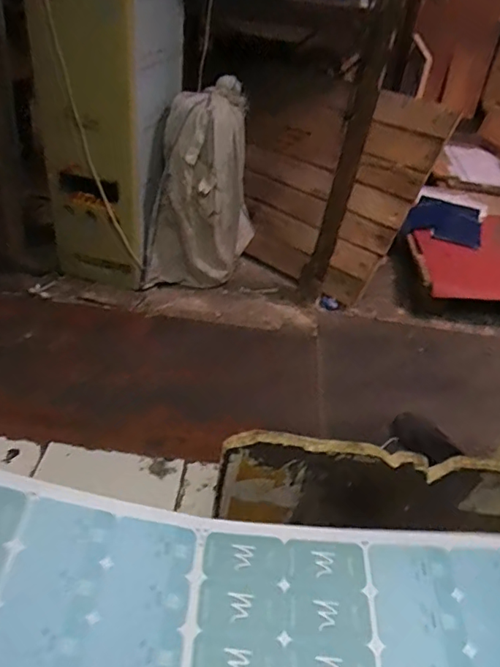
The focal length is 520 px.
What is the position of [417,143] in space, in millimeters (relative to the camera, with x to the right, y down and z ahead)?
(510, -577, 1584)

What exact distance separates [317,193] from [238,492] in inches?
58.21

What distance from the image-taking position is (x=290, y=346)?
4.894 feet

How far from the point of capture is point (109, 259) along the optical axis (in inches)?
64.71

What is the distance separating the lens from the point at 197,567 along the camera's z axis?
59.8 cm

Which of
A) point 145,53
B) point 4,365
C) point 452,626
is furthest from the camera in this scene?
point 4,365

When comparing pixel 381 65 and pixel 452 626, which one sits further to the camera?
pixel 381 65

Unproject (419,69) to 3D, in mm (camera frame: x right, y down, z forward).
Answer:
(701, -1087, 2148)

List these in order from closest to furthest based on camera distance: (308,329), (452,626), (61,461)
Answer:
(452,626)
(61,461)
(308,329)

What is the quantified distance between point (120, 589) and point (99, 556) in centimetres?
4.3

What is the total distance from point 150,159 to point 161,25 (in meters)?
0.339

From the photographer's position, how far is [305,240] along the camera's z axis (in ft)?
6.558

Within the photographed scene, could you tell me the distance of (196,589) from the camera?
582mm

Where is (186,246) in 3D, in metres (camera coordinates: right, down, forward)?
(-0.195, -0.270, 1.610)

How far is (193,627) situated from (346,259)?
129.7cm

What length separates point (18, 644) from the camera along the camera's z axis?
0.502m

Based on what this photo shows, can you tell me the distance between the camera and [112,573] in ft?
1.879

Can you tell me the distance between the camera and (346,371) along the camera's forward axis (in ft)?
4.737

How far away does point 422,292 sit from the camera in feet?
5.749

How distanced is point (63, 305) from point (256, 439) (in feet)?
3.584

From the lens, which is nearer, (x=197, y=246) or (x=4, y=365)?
(x=4, y=365)

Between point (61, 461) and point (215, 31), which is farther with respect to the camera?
point (215, 31)

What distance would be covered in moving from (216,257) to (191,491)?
0.810 meters
